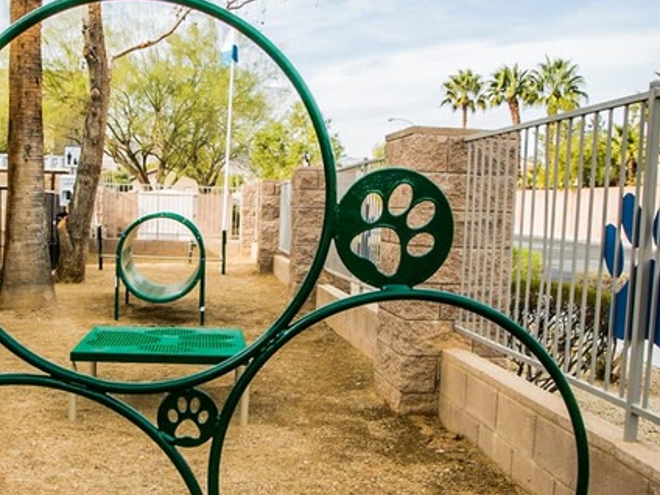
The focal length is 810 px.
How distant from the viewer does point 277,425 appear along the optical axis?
5452 mm

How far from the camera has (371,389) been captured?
6419 mm

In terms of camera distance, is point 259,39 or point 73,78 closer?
point 259,39

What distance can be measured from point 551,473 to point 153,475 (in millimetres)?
2030

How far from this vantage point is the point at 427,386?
553 cm

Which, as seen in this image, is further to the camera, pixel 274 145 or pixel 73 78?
pixel 274 145

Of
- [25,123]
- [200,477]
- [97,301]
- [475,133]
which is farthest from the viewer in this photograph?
[97,301]

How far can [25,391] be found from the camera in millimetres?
5952

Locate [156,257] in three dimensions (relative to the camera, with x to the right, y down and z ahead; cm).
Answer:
(-478, 28, 2214)

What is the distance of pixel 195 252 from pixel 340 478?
18.9m

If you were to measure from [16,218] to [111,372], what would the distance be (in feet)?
12.1

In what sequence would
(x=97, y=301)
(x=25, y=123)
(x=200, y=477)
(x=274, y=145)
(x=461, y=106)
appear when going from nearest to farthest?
(x=200, y=477), (x=25, y=123), (x=97, y=301), (x=274, y=145), (x=461, y=106)

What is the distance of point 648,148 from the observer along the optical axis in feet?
11.4

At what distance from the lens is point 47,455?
178 inches

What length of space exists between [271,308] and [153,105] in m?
27.7

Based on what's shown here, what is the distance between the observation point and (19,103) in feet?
31.5

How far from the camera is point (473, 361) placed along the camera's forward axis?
4987 mm

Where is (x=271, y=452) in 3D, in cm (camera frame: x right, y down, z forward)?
(-35, 123, 486)

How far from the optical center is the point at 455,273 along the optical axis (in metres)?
5.57

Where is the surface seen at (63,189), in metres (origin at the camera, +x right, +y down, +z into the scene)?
(-5.28, -1.16, 15.79)

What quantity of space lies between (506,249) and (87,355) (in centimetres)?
274

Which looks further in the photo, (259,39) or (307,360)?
(307,360)

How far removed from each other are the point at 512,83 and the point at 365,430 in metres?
52.8
